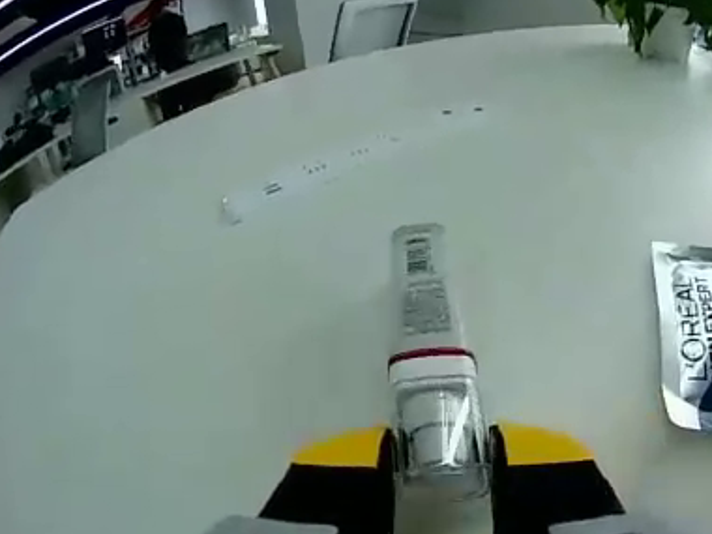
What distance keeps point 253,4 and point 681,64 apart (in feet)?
19.559

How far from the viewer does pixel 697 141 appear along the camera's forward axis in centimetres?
25.1

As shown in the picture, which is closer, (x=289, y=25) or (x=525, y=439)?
(x=525, y=439)

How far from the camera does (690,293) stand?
0.443ft

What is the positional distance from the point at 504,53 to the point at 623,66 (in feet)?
0.756

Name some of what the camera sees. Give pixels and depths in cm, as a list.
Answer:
- slim bottle (430,360): 11.9 cm

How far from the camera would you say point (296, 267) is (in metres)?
0.226

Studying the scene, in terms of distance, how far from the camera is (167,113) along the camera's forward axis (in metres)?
2.673

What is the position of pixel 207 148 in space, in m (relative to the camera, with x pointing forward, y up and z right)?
(0.468, 0.145, -0.197)

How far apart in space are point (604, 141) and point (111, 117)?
2025 millimetres

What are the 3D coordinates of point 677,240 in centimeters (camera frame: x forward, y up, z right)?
(16.6, 1.3, 17.6)

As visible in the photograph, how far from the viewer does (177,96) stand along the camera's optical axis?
2587 millimetres

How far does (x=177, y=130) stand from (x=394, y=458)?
690 millimetres

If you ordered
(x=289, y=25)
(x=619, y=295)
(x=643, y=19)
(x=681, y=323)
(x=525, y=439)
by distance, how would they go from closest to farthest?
(x=525, y=439) → (x=681, y=323) → (x=619, y=295) → (x=643, y=19) → (x=289, y=25)

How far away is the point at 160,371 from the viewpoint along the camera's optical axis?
183 mm

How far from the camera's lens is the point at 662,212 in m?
0.188

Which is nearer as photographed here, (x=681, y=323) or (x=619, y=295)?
(x=681, y=323)

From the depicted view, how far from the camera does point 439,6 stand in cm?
260.1
